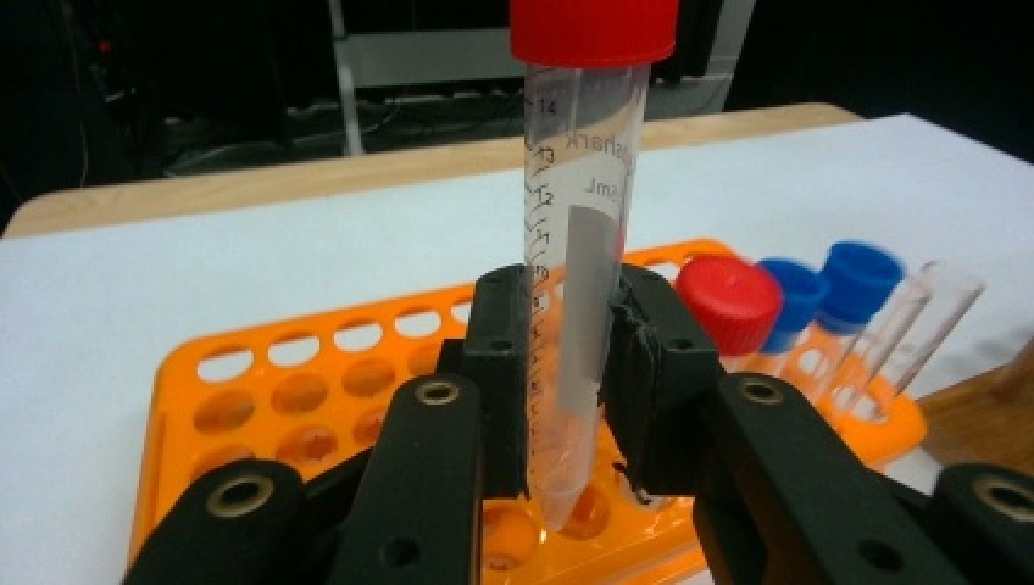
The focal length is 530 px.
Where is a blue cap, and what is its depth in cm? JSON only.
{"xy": [805, 286], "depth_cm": 12.0}
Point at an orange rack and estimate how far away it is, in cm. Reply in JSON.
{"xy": [274, 391], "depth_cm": 17.5}
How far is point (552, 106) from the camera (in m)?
0.07
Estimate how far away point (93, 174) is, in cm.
119.1
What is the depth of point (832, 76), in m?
1.21
